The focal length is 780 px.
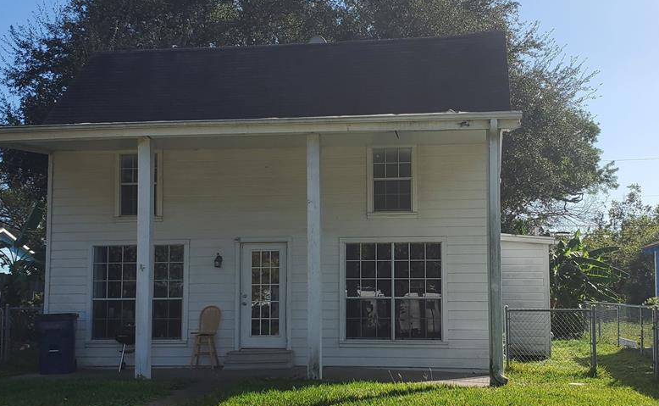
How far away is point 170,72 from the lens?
15.5 meters

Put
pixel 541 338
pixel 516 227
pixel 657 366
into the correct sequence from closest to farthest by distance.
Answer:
1. pixel 657 366
2. pixel 541 338
3. pixel 516 227

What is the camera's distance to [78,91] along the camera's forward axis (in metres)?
15.0

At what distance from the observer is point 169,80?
15.2m

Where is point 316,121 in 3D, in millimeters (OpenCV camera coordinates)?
(-196, -1206, 11568)

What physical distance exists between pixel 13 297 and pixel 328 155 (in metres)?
9.82

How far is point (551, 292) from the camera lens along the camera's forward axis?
21.2 metres

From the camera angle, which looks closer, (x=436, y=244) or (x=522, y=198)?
(x=436, y=244)

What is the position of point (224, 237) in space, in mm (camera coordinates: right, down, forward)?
(-1899, 625, 14009)

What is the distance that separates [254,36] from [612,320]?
14.9m

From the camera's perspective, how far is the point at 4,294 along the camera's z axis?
62.0ft

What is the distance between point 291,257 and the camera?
13.8m

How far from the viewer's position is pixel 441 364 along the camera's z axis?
13416 millimetres

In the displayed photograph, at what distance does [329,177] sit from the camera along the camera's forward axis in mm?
13925

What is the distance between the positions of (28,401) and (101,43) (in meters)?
16.8

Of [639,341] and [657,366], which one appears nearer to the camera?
[657,366]

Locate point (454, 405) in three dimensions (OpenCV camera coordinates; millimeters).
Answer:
(1464, 2375, 9233)

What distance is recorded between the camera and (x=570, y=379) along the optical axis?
12.0 meters

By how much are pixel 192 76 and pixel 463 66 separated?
5.23 m

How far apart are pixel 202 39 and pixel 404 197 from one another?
14458 millimetres

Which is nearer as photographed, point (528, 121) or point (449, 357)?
point (449, 357)

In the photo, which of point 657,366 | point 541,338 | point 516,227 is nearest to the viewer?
point 657,366

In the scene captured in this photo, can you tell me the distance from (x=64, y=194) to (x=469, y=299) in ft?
24.8
